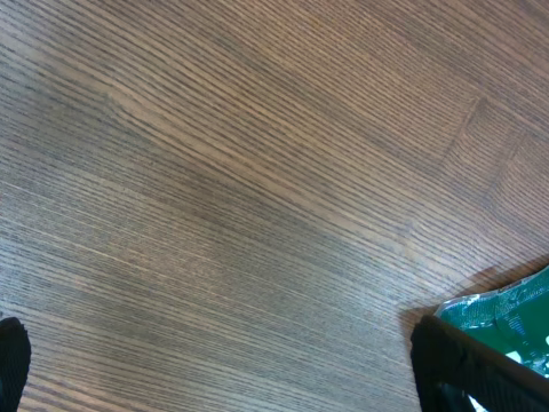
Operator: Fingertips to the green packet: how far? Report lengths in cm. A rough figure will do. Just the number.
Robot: 22
